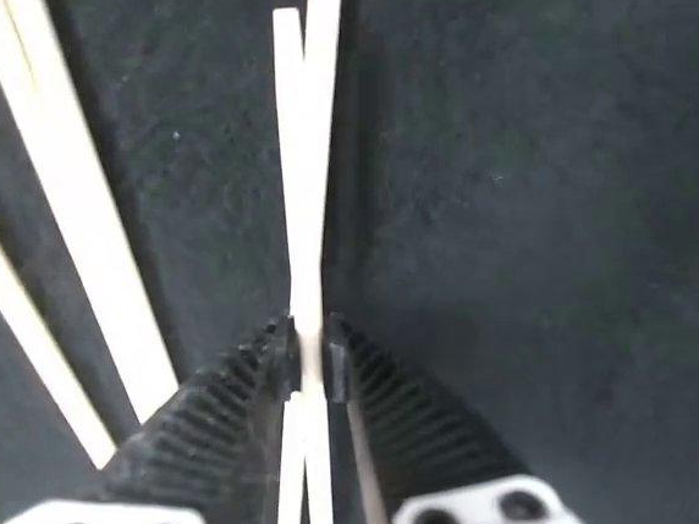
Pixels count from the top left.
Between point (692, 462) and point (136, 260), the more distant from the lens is point (692, 462).
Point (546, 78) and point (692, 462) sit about 11.6 cm from each other.
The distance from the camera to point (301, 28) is 11.2 cm.
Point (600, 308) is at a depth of 13.8 cm.
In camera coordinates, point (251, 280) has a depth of 13.0 cm.
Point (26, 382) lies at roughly 13.5 cm from the camera.
